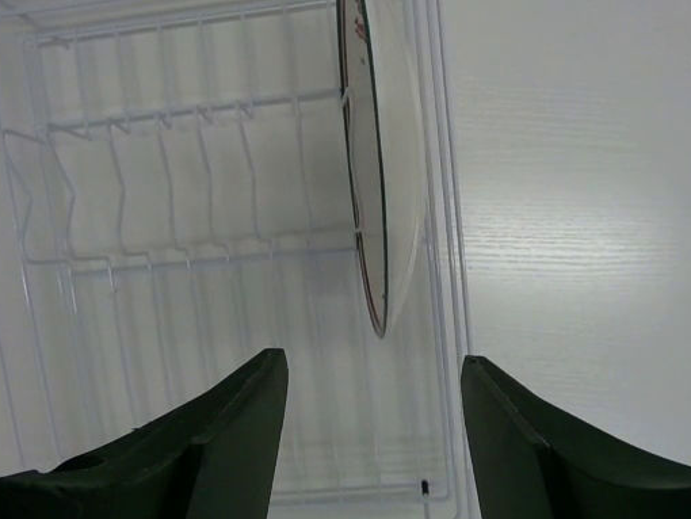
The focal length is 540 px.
the spot at column 58, row 259 camera depth ... 43.1cm.
depth reading for the spot at column 115, row 163 ... 41.3cm.
estimated 3D distance, the spot at column 58, row 259 to the spot at column 384, row 245 ... 32.3cm.
depth reading for the spot at column 469, row 191 ... 38.4cm.
the spot at column 557, row 42 distance from viewpoint ... 37.0cm.
measured depth of the spot at column 384, row 245 ... 21.4cm.
